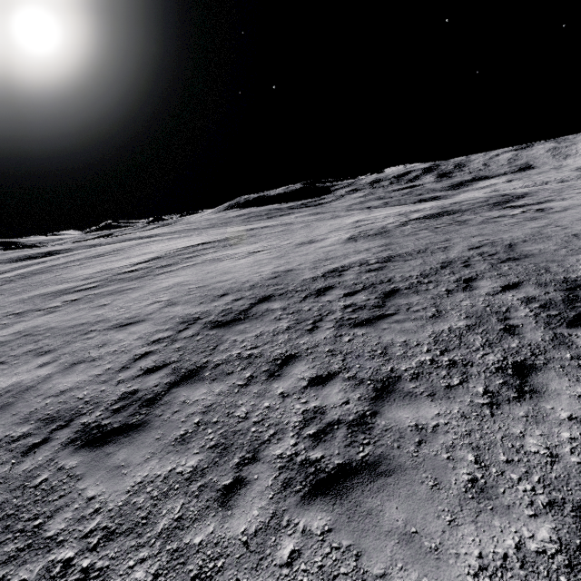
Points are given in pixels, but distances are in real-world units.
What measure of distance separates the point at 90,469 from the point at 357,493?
4042mm

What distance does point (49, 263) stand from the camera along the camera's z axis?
4100 cm

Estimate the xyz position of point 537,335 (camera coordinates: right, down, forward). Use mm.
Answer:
(4670, 848, 5484)

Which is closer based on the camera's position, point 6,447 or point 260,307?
point 6,447

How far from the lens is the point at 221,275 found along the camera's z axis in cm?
1450

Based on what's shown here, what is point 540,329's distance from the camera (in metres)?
5.65

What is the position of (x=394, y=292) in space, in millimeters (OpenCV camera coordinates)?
(3041, 66, 8500)

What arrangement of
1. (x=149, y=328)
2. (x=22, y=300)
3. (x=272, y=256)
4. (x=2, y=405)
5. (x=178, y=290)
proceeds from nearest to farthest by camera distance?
(x=2, y=405)
(x=149, y=328)
(x=178, y=290)
(x=272, y=256)
(x=22, y=300)

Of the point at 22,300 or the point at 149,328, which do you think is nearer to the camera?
the point at 149,328

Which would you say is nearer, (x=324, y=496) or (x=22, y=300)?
(x=324, y=496)

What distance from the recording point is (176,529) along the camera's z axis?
3.41 meters

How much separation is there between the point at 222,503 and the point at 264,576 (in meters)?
0.98

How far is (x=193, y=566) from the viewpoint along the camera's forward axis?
3.04 metres

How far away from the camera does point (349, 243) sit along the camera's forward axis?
16.6 meters

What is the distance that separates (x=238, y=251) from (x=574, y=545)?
20.8 metres

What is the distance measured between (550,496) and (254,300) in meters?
8.34

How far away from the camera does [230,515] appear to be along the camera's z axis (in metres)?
3.45

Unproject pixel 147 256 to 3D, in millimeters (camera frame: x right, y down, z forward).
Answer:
(-14073, -3351, 28594)

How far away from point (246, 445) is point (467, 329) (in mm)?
4944

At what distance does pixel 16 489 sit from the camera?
4406 mm

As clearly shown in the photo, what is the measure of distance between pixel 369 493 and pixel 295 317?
5120mm

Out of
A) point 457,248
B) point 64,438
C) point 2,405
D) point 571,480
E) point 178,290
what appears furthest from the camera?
point 178,290

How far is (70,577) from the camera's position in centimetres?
315
